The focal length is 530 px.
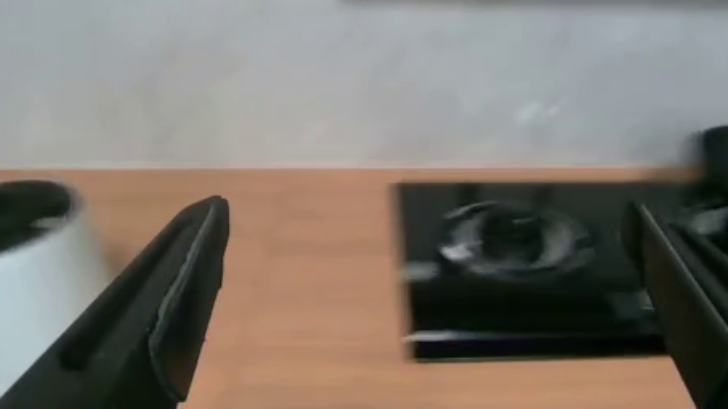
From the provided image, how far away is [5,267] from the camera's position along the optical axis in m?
0.436

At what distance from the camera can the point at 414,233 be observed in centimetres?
82.4

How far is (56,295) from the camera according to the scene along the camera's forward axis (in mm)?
472

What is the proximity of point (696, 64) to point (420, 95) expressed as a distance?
0.518 metres

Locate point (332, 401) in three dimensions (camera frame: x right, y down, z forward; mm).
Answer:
(-33, 211, 553)

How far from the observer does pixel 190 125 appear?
0.996 metres

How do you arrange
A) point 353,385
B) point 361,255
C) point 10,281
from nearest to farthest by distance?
point 10,281
point 353,385
point 361,255

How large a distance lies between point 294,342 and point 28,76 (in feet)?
2.336

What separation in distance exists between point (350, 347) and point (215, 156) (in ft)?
1.827

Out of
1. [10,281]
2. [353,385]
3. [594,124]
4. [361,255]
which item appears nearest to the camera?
[10,281]

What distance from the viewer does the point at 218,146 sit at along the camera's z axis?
1.020 meters

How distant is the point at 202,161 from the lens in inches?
40.69

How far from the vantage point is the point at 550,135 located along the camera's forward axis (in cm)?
101.8

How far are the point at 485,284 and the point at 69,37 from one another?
2.604 ft

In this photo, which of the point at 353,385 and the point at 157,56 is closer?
the point at 353,385

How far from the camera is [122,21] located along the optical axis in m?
0.896

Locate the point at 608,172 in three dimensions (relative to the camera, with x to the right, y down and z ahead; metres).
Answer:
(0.494, -0.065, 1.032)

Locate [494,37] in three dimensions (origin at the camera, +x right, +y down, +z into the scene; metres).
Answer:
(0.229, -0.292, 0.914)

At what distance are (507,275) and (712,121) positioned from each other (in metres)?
0.621

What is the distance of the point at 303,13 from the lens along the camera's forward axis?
2.915 ft

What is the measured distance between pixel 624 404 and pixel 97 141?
0.978m

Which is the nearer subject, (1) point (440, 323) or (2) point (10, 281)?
(2) point (10, 281)

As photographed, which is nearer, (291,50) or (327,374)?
(327,374)
